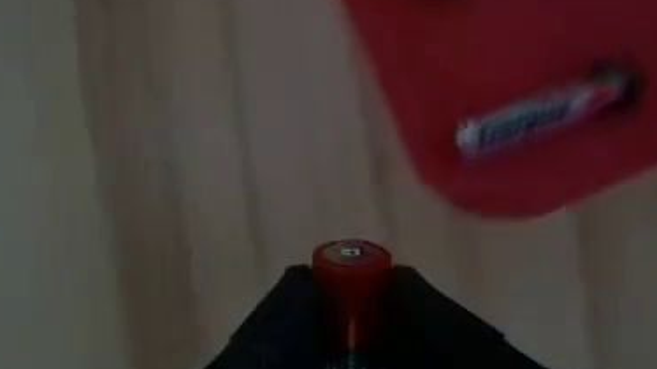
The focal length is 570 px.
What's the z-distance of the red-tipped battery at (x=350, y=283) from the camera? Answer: ~0.093 metres
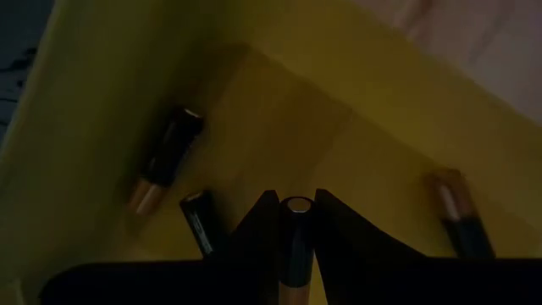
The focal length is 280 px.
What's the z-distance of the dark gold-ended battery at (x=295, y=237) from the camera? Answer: ~0.090 metres
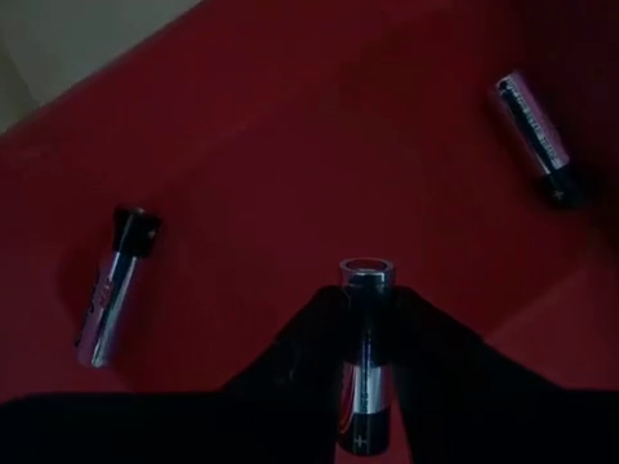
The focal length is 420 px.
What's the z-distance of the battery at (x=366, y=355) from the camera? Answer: ~0.095 metres
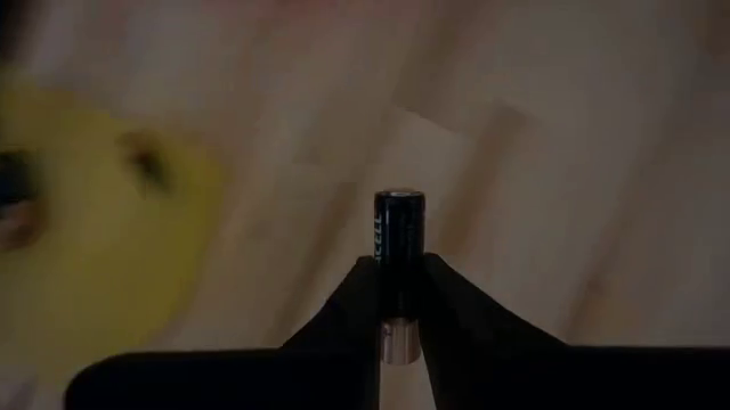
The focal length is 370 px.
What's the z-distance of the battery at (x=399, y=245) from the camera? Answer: ~0.093 metres
